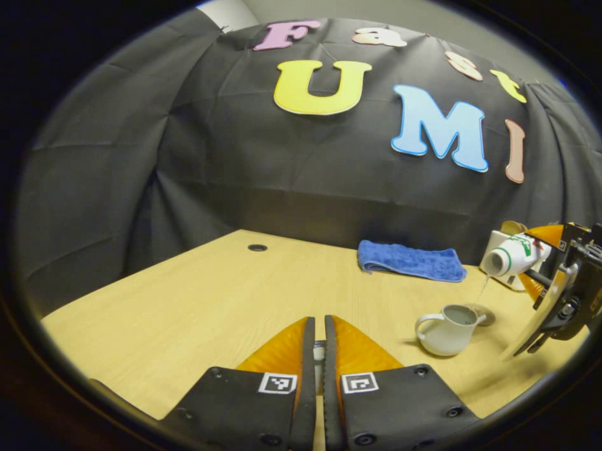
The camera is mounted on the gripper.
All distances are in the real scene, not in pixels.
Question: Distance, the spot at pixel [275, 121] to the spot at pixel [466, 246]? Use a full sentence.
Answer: From the spot at pixel [275, 121] to the spot at pixel [466, 246] it is 85.0cm.

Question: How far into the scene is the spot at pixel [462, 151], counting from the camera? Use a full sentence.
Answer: From the viewpoint of this photo, the spot at pixel [462, 151] is 49.6cm away.

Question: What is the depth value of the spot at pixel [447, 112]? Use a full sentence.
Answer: The estimated depth of the spot at pixel [447, 112] from the camera is 48.2cm.

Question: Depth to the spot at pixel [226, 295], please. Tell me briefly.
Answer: The depth at the spot at pixel [226, 295] is 32.3cm.

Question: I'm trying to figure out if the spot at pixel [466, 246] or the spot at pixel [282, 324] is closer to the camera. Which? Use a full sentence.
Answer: Between the spot at pixel [466, 246] and the spot at pixel [282, 324], the lens is nearest to the spot at pixel [282, 324].

